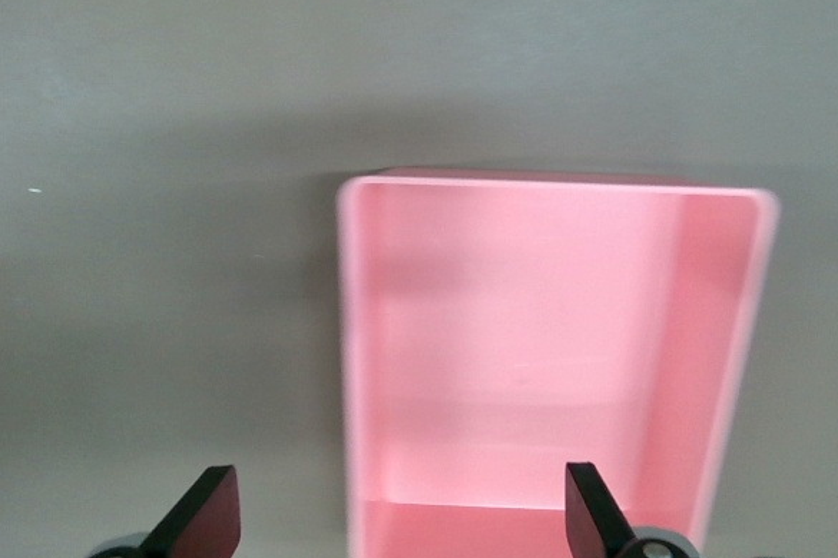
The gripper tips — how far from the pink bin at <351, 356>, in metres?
About 0.194 m from the pink bin at <351, 356>.

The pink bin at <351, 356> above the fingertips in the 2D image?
Yes.

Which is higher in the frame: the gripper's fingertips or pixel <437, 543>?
The gripper's fingertips are higher in the frame.

